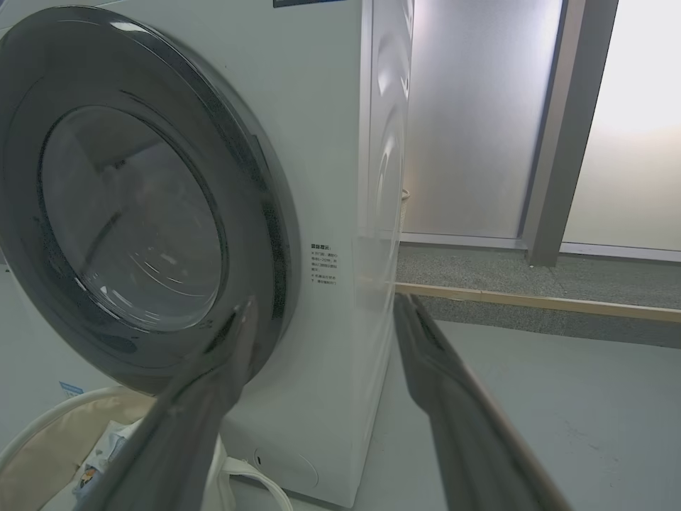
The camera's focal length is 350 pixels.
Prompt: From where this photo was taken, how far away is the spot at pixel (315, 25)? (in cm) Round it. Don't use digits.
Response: thirty centimetres

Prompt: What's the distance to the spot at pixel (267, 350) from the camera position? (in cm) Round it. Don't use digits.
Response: thirty-nine centimetres

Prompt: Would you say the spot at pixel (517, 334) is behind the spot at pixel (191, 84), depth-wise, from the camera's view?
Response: yes

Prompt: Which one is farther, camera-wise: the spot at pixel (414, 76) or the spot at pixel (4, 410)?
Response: the spot at pixel (414, 76)

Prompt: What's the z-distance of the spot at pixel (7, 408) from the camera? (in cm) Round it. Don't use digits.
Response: seventy-five centimetres

